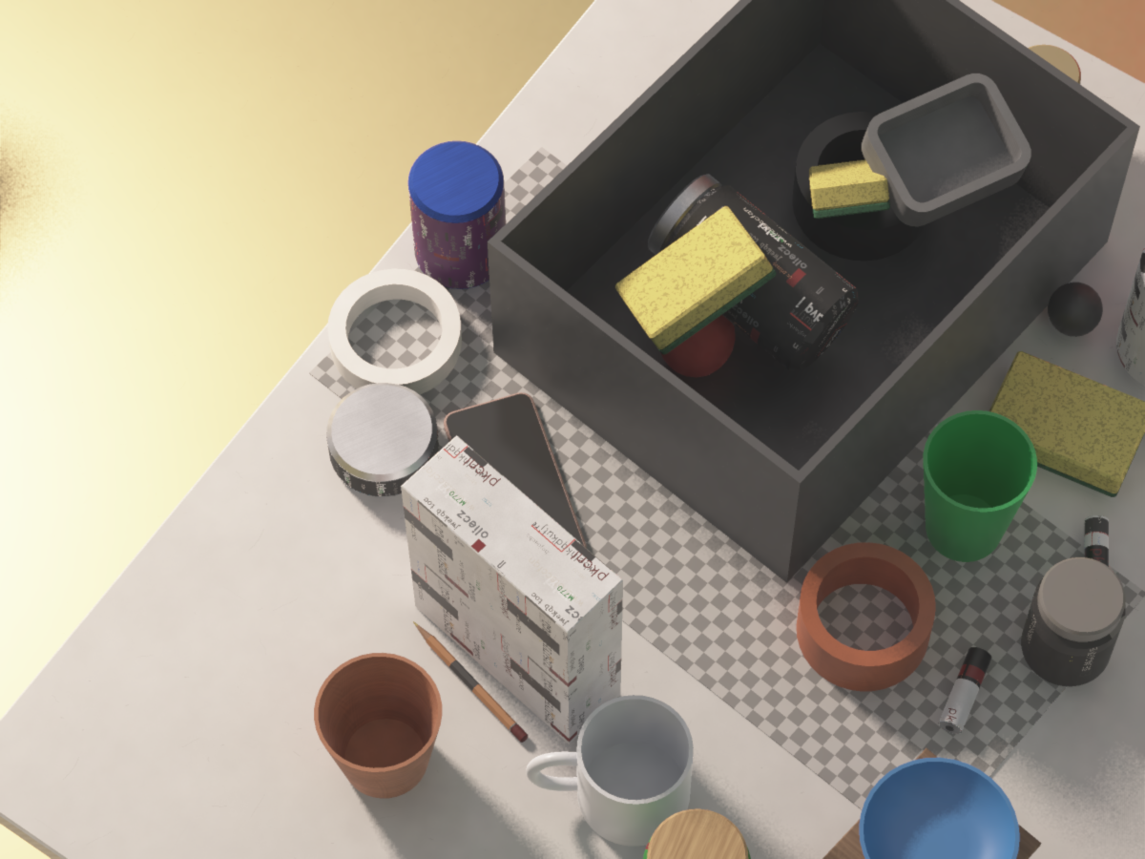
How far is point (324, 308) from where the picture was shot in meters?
3.219

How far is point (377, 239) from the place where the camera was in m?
3.257

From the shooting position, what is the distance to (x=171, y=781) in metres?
2.323

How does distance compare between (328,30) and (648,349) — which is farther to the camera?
(328,30)

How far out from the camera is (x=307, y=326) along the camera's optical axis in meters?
3.210

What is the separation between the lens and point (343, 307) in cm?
247.6

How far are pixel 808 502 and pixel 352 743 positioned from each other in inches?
14.98

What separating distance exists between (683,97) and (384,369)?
12.34 inches

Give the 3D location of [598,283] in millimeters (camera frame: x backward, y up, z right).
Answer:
(-2509, 116, 21)

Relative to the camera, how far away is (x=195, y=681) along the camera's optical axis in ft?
7.739

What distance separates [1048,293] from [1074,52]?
249mm

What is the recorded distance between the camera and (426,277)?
8.165 ft

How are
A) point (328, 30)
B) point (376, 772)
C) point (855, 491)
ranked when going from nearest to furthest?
point (376, 772)
point (855, 491)
point (328, 30)

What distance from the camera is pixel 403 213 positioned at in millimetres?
3271

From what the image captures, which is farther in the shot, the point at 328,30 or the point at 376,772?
the point at 328,30

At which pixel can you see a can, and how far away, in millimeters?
(381,438), 2411 millimeters

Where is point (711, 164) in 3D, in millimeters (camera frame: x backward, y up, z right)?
(-2560, 214, 112)

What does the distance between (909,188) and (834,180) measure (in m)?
0.059

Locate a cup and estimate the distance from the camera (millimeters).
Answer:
(379, 722), 2339 millimeters
